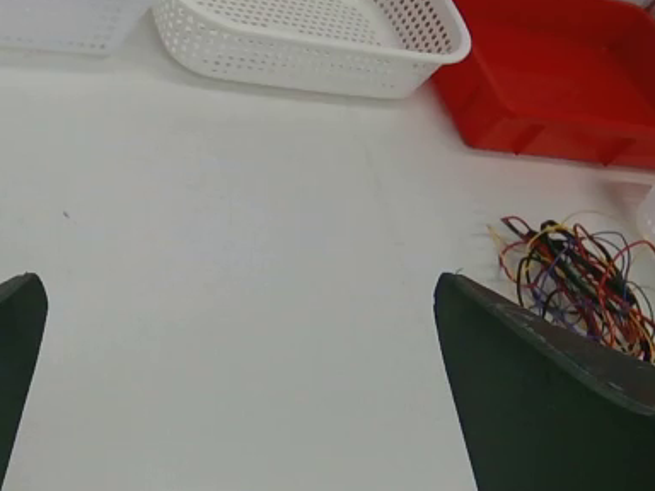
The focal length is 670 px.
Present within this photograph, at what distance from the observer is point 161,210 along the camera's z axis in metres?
0.54

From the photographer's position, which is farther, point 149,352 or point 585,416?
point 149,352

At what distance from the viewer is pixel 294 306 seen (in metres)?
0.54

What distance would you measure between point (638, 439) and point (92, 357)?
41.7 cm

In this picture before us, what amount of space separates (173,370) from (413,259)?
0.873 ft

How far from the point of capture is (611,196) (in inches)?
33.55

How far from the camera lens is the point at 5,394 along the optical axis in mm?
119

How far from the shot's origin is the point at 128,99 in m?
0.59

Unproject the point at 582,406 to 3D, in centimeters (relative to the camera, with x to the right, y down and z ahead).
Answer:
(3.2, 2.0, 9.0)

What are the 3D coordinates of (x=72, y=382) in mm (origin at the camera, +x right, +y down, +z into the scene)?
(-171, 93, 425)

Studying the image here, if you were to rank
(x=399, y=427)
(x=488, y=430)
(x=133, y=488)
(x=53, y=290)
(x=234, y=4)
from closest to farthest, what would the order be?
1. (x=488, y=430)
2. (x=133, y=488)
3. (x=53, y=290)
4. (x=399, y=427)
5. (x=234, y=4)

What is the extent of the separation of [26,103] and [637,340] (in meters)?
0.59

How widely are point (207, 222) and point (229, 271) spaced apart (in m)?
0.05

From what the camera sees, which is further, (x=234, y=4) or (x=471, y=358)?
(x=234, y=4)

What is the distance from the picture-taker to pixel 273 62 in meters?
0.63

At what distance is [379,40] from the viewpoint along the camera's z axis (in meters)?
0.82

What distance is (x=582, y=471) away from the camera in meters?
0.09

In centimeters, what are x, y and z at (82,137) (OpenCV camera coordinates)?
(-21.3, -9.2, 54.4)

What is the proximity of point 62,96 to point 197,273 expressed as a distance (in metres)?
0.21

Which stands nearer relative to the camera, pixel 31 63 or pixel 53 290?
pixel 53 290

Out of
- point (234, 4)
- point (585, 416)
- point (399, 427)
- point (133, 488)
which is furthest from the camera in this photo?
point (234, 4)

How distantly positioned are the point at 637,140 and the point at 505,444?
799 mm

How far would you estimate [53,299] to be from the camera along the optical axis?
0.44 metres
